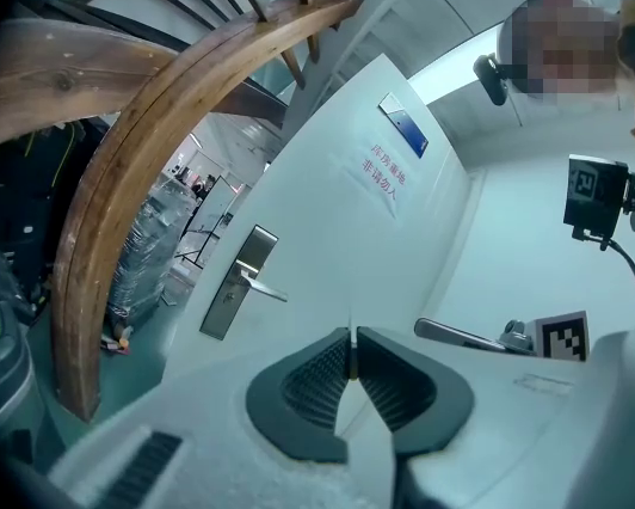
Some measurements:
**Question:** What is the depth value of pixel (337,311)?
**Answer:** 60.9 cm

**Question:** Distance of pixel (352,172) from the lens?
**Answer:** 54.0 cm

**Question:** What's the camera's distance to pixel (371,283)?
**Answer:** 64.6 cm

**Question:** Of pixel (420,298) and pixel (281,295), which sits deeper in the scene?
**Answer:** Pixel (420,298)

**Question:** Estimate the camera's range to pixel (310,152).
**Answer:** 48.1 cm

